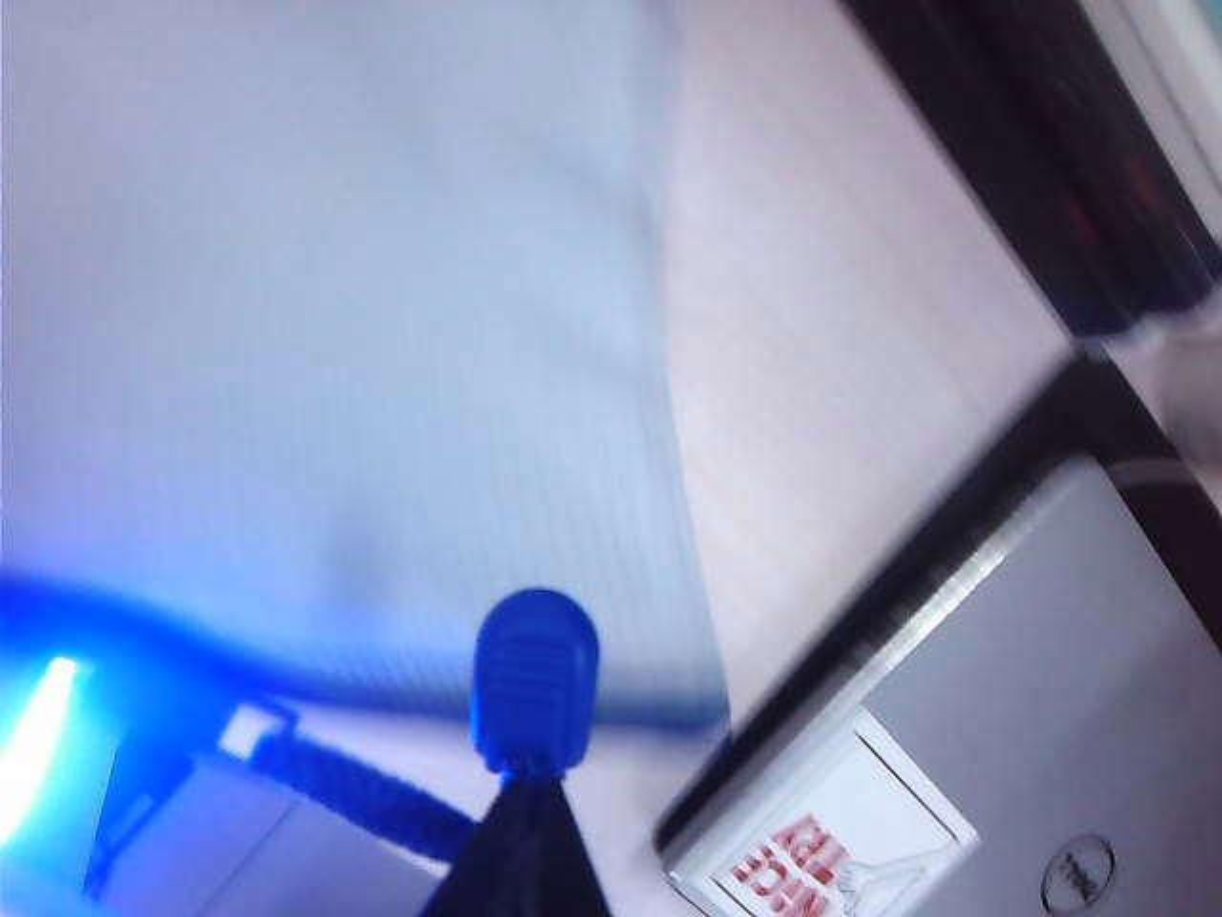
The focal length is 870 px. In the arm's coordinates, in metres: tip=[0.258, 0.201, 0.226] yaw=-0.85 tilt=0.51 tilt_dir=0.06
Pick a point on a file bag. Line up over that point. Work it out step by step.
File bag: pixel (323, 344)
Going straight down, the gripper lands at: (405, 480)
Error right in the picture ≈ -0.023 m
Error up in the picture ≈ 0.043 m
Picture right, in the arm's axes = (cos(yaw), sin(yaw)) = (cos(-0.85), sin(-0.85)) = (0.660, -0.751)
Picture up, in the arm's axes = (-sin(yaw), cos(yaw)) = (0.751, 0.660)
Move = error right * picture right + error up * picture up = -0.023 * (0.660, -0.751) + 0.043 * (0.751, 0.660) = (0.017, 0.046) m
Goal = tip + move = (0.258, 0.201) + (0.017, 0.046) = (0.275, 0.247) m
Length of the move = sqrt(0.017^2 + 0.046^2) = 0.049 m
Lined up already (within 0.02 m)? 0.049 >= 0.02, so no
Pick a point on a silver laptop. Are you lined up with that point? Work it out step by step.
Silver laptop: pixel (1032, 726)
Going straight down, the gripper lands at: (405, 480)
Error right in the picture ≈ 0.241 m
Error up in the picture ≈ -0.106 m
Picture right, in the arm's axes = (cos(yaw), sin(yaw)) = (cos(-0.85), sin(-0.85)) = (0.660, -0.751)
Picture up, in the arm's axes = (-sin(yaw), cos(yaw)) = (0.751, 0.660)
Move = error right * picture right + error up * picture up = 0.241 * (0.660, -0.751) + (-0.106) * (0.751, 0.660) = (0.079, -0.251) m
Goal = tip + move = (0.258, 0.201) + (0.079, -0.251) = (0.337, -0.050) m
Length of the move = sqrt(0.079^2 + (-0.251)^2) = 0.263 m
Lined up (within 0.02 m)? 0.263 >= 0.02, so no
